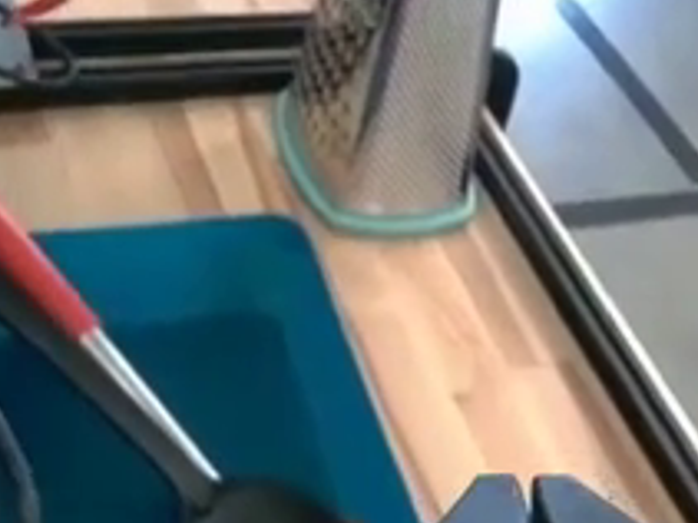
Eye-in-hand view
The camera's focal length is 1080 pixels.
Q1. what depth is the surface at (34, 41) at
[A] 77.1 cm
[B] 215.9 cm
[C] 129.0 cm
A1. [A]

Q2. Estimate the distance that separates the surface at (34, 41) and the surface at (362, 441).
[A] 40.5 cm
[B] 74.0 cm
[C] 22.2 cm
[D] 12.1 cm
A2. [A]

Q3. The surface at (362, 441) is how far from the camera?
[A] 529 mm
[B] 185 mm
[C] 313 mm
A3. [A]

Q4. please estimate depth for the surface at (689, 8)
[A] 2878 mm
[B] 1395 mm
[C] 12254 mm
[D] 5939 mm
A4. [A]

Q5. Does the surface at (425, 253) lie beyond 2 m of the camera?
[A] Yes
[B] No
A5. [B]

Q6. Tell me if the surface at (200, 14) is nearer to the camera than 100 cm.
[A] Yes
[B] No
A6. [A]

